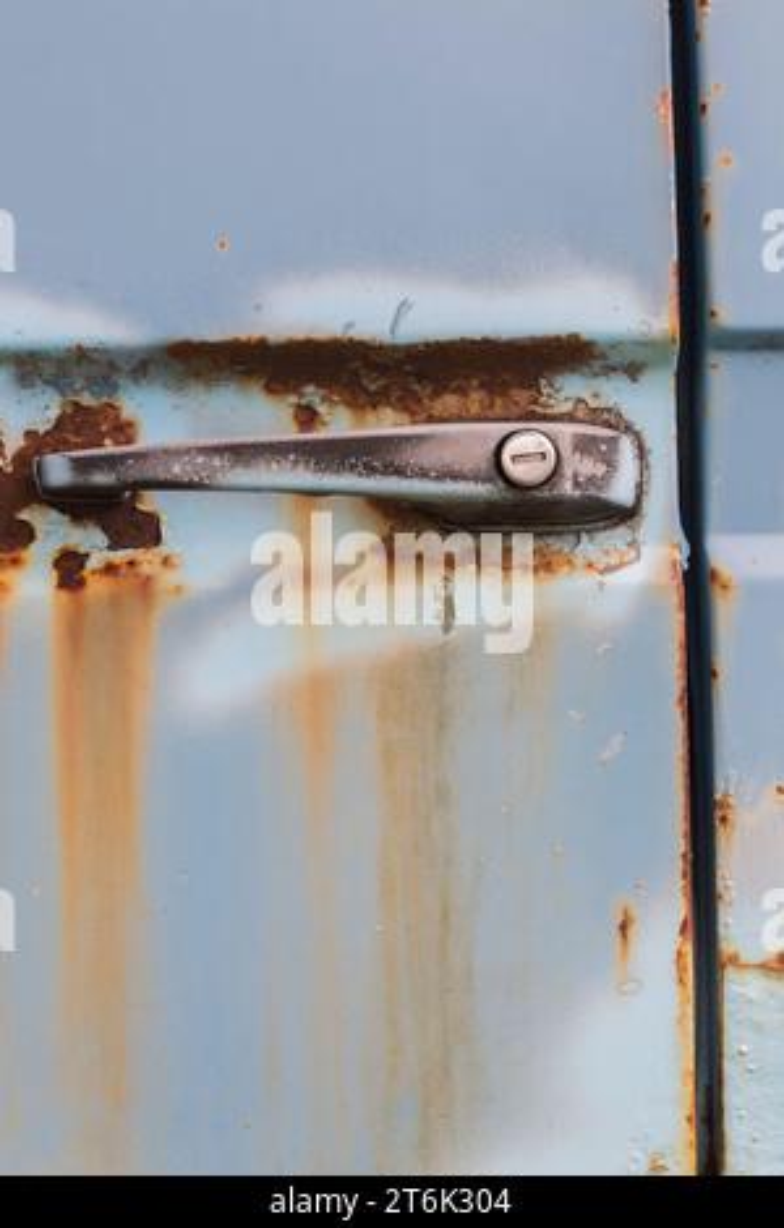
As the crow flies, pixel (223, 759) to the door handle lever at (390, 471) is 90 mm.
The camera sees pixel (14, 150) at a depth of 686 mm.
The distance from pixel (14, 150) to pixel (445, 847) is 225 mm.
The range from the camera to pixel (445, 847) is 676 mm.
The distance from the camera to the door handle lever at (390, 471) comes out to 679 mm.
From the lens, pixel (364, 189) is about 682 mm away.
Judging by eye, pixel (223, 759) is 675 mm from the camera.
